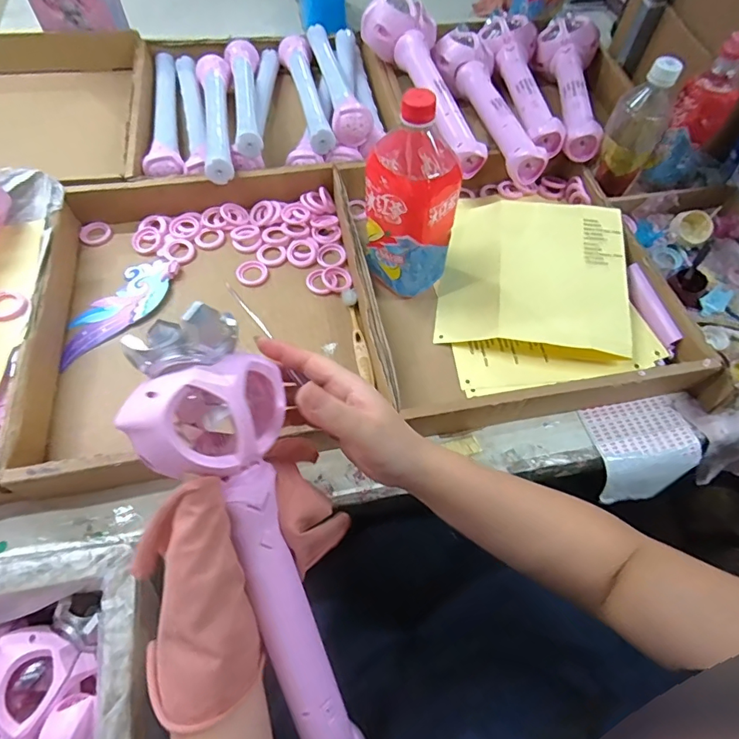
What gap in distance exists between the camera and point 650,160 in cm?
61.8

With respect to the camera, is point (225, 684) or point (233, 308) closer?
point (225, 684)

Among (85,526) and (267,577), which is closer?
(267,577)

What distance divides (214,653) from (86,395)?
0.322 meters

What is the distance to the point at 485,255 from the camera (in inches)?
22.10

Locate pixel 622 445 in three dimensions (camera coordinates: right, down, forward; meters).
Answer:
(0.263, 0.079, 0.483)

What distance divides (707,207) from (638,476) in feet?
1.291

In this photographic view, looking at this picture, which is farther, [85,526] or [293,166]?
[293,166]

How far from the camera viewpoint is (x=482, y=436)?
48.7cm

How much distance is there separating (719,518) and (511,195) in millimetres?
671

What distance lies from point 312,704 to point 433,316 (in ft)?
1.293

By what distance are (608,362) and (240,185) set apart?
502 millimetres

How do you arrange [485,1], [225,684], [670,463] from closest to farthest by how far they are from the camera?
[225,684]
[670,463]
[485,1]

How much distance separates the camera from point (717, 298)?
577 mm

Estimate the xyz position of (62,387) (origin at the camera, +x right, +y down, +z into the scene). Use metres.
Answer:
(-0.324, 0.019, 0.491)

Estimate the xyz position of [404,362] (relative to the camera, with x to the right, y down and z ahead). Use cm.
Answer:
(3.9, -0.8, 52.6)

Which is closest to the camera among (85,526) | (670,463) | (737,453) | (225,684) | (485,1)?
(225,684)

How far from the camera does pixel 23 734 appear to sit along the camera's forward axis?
360 millimetres

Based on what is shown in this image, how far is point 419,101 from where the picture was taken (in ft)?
1.302

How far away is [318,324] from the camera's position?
54.3 cm

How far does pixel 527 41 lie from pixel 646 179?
31.9 centimetres

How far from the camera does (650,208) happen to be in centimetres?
61.8

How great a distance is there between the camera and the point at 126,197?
59.1 centimetres
